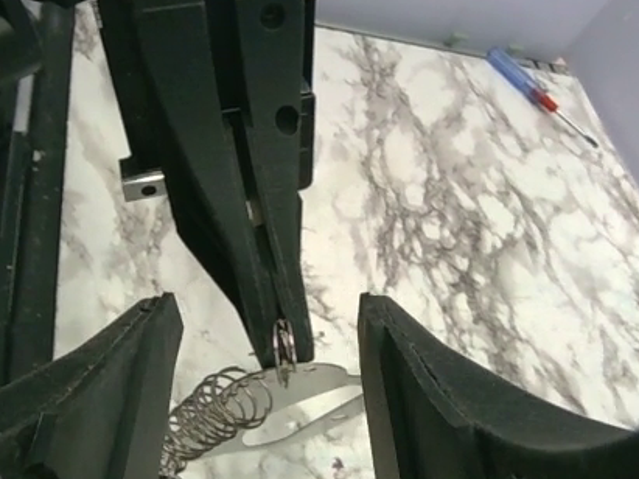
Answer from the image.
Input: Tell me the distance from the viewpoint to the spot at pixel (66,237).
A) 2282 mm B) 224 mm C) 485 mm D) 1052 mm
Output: C) 485 mm
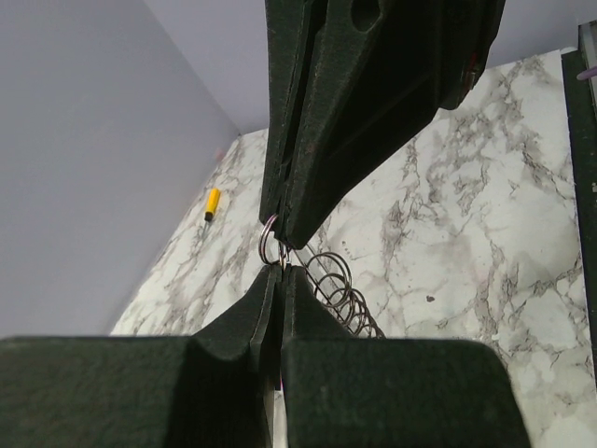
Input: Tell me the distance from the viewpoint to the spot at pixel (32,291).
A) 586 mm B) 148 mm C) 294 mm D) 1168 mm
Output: A) 586 mm
